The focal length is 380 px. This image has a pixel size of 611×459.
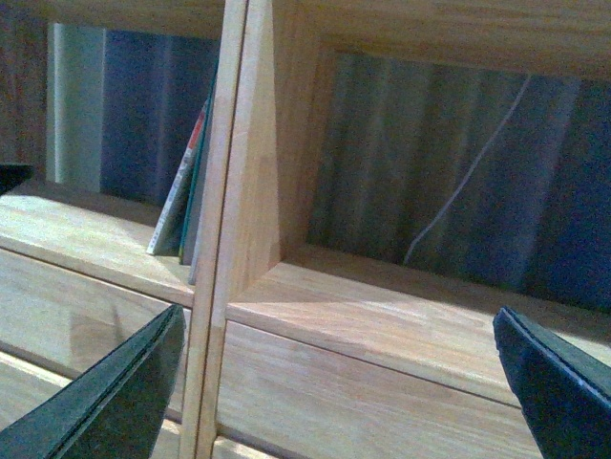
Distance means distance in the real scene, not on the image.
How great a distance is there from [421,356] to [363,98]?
1.666 feet

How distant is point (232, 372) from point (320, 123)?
37.7cm

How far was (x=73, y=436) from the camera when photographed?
5.9cm

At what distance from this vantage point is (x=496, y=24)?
36.5 centimetres

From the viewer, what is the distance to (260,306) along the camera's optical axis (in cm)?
40.6

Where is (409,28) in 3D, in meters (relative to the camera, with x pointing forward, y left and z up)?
(0.421, -0.116, 0.230)

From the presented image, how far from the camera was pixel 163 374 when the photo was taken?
0.087m

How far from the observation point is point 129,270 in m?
0.437

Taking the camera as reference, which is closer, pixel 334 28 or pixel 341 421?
pixel 341 421

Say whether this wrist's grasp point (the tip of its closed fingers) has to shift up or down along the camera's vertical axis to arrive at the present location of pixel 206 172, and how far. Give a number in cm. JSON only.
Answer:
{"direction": "up", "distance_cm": 8.2}

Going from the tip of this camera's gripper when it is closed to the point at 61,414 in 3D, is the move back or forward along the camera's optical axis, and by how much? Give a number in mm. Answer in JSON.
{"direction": "back", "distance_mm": 38}

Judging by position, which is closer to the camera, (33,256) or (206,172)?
(206,172)

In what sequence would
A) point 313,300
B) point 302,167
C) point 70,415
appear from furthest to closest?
point 302,167, point 313,300, point 70,415

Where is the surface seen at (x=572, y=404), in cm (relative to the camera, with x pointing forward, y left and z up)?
(7.5, -5.3, -3.4)

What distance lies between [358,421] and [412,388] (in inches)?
2.67

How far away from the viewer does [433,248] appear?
721 mm

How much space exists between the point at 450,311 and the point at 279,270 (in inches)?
9.07

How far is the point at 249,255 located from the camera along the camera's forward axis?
432mm

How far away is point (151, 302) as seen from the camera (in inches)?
16.67

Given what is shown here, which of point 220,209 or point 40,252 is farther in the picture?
point 40,252

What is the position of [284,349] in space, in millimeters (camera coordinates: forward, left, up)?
(389, 21, -118)

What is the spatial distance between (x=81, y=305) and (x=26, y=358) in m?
0.153

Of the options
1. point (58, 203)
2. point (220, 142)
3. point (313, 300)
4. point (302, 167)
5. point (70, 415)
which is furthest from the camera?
point (58, 203)

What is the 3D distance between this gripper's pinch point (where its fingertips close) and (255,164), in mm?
304

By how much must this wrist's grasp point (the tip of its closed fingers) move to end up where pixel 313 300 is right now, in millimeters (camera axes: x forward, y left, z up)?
(345, -2, -55)

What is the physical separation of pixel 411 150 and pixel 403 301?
328 mm

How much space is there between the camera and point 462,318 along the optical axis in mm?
464
